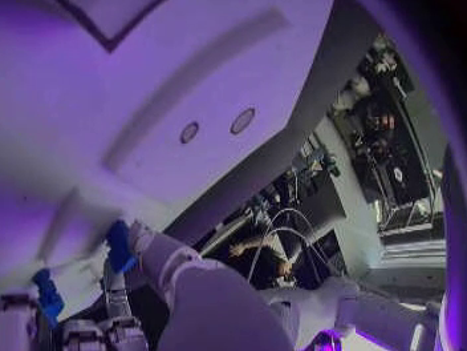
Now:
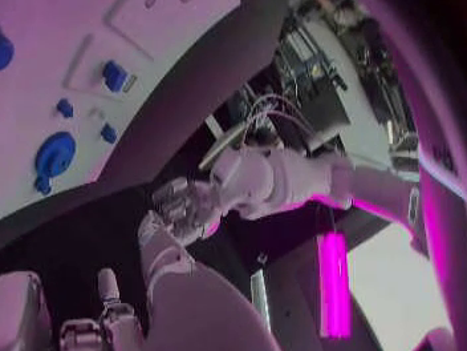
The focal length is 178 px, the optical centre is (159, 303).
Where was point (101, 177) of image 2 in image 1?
[95, 302]
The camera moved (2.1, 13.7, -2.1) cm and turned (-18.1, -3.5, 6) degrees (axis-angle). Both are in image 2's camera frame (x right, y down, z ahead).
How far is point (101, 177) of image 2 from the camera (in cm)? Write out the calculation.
In image 1: (95, 302)
Lens distortion: too large to triangulate
Depth ≈ 37.0 cm
